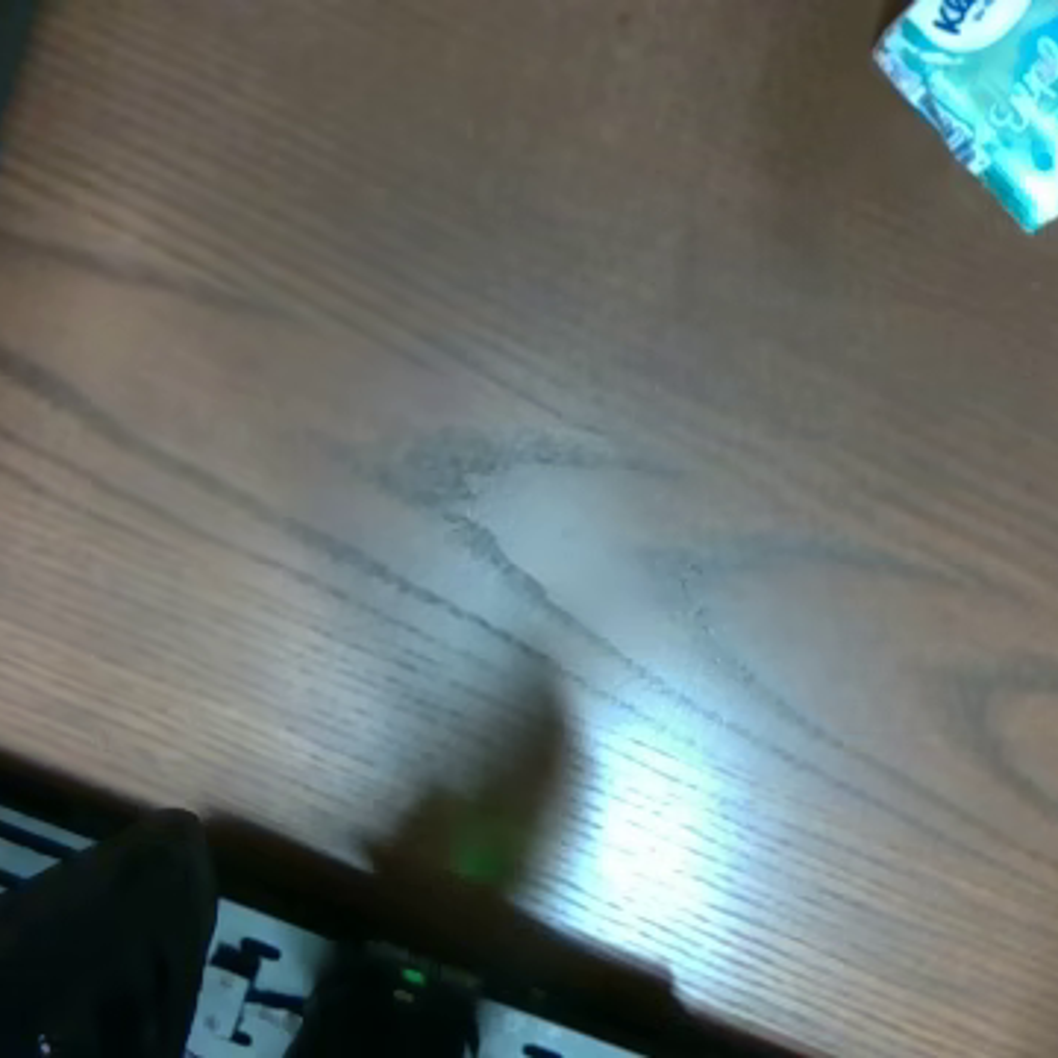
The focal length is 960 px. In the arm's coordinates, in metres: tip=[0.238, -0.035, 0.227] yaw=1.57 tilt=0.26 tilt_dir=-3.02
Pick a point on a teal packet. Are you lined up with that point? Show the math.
Teal packet: at (1038, 83)
Going straight down, the gripper lands at: (680, 490)
Gap right in the picture ≈ 0.100 m
Gap up in the picture ≈ 0.125 m
Picture right, in the arm's axes = (cos(yaw), sin(yaw)) = (cos(1.57), sin(1.57)) = (0.001, 1.000)
Picture up, in the arm's axes = (-sin(yaw), cos(yaw)) = (-1.000, 0.001)
Move = gap right × picture right + gap up × picture up = 0.100 × (0.001, 1.000) + 0.125 × (-1.000, 0.001) = (-0.125, 0.100) m
New position = tip + move = (0.238, -0.035) + (-0.125, 0.100) = (0.113, 0.065) m
Length of the move = √((-0.125)² + 0.100²) = 0.160 m
Lined up (within 0.02 m)? 0.160 ≥ 0.02, so no
